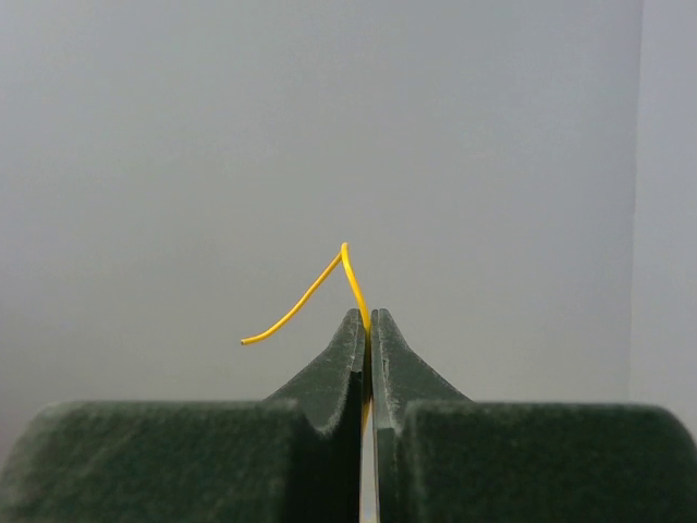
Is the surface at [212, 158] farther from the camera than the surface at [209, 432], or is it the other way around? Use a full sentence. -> Comparing how far the surface at [212, 158] and the surface at [209, 432] are from the camera, the farther is the surface at [212, 158].
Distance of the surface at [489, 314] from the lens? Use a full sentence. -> The range from the camera to the surface at [489, 314] is 70.7 cm.
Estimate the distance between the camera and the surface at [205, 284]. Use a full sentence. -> The estimated depth of the surface at [205, 284] from the camera is 73.2 cm.
